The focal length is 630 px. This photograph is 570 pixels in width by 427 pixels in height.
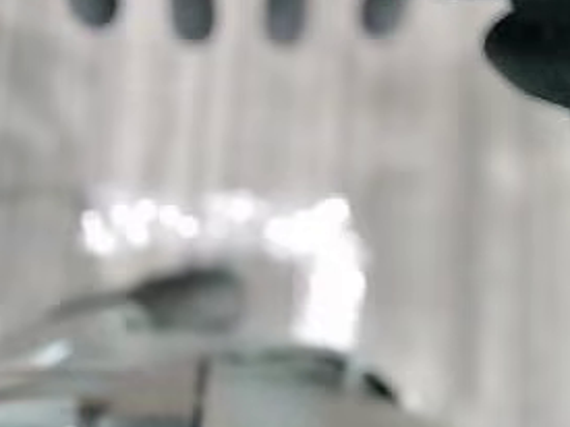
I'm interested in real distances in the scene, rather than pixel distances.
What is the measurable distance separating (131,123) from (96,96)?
4.5 cm

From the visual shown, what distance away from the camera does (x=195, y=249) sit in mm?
591

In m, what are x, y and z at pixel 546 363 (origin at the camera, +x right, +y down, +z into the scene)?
(0.246, 0.140, 0.648)

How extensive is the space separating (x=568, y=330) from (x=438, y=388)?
0.463 ft

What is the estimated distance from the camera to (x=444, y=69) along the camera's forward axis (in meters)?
0.634

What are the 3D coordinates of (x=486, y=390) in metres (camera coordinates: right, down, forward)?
(0.187, 0.165, 0.637)

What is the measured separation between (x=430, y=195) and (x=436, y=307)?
107 mm

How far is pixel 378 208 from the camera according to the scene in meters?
0.620

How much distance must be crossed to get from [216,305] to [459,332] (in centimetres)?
23.3

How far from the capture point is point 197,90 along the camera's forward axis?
0.596m

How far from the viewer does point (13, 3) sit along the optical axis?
1.914 ft

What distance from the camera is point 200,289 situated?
1.940 feet

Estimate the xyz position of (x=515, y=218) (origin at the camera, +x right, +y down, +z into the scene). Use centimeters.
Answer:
(22.2, 0.2, 64.4)

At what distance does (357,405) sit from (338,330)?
1.559 ft

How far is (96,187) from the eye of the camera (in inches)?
22.98

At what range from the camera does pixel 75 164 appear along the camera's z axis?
58.2cm

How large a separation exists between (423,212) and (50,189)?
0.362m

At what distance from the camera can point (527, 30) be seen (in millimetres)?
68
